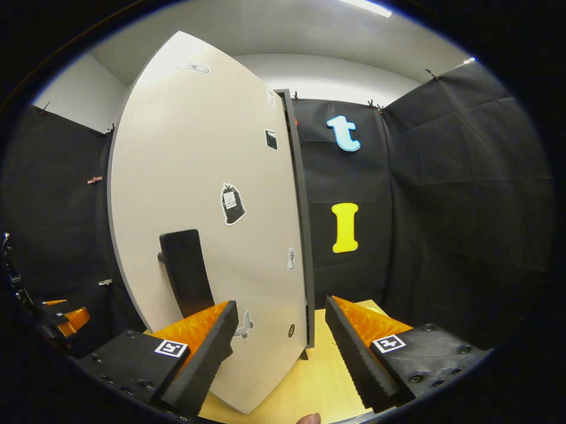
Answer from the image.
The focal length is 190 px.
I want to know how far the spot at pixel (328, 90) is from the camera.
Approximately 37.7 inches.

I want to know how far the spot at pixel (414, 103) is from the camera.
Approximately 23.7 inches.

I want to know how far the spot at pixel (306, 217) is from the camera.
Approximately 14.2 inches.

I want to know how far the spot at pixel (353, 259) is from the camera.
Approximately 36.2 inches.

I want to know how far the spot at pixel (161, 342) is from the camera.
Approximately 2.2 inches.

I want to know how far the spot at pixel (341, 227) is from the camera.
Approximately 35.5 inches.

